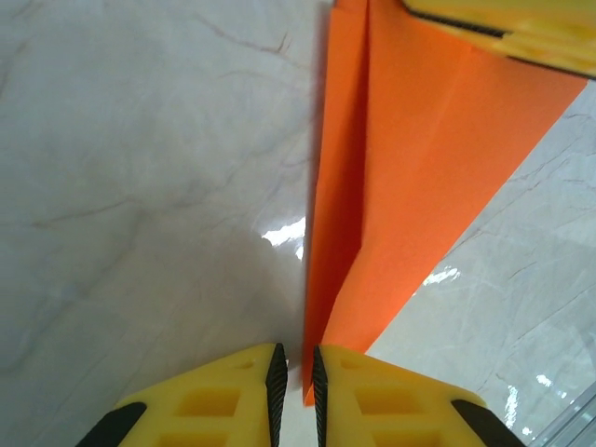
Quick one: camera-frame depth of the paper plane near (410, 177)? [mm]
95
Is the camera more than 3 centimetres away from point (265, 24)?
yep
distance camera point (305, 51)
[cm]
7.3
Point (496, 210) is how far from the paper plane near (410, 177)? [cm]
4.8
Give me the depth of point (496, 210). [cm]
12.3
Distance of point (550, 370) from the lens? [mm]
194
